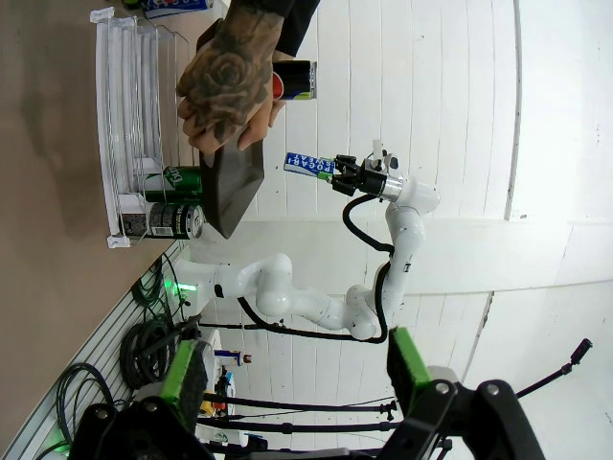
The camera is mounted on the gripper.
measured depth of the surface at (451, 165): 212.2 centimeters
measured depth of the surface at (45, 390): 31.8 centimeters
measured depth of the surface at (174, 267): 108.9 centimeters
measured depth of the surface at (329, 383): 279.6 centimeters
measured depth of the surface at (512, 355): 265.9 centimeters
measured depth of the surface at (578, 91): 183.8 centimeters
